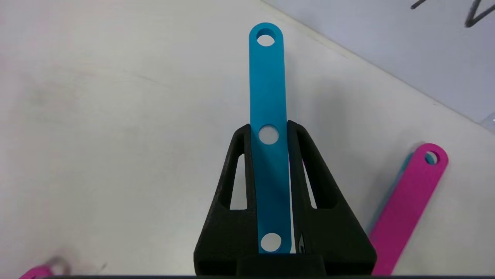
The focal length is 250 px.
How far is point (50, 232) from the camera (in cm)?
17.1
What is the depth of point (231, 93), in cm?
18.7
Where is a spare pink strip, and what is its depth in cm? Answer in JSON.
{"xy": [410, 201], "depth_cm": 15.5}
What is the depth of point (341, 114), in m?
0.181
